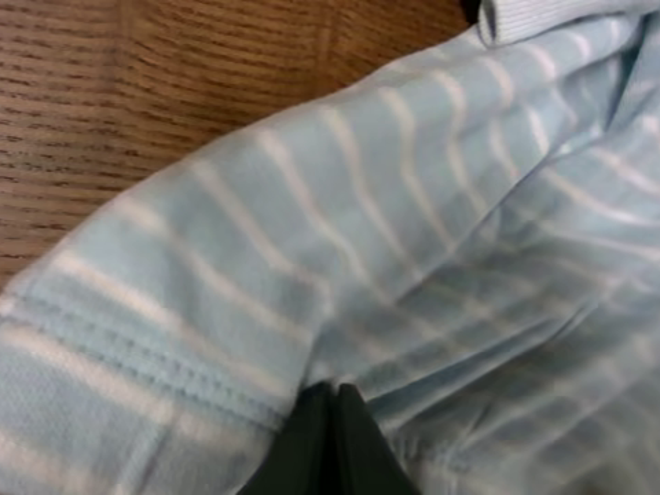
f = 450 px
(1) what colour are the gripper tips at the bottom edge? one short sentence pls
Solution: The gripper tips are black.
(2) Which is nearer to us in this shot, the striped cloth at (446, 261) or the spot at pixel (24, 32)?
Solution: The spot at pixel (24, 32)
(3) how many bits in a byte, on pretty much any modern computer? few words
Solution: 8 bits
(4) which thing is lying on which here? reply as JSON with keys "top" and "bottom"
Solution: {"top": "striped cloth", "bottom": "wooden surface"}
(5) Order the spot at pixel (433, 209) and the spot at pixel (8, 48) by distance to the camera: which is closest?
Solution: The spot at pixel (8, 48)
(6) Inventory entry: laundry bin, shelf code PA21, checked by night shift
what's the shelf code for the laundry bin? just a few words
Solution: PA21
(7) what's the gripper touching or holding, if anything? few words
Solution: the striped fabric
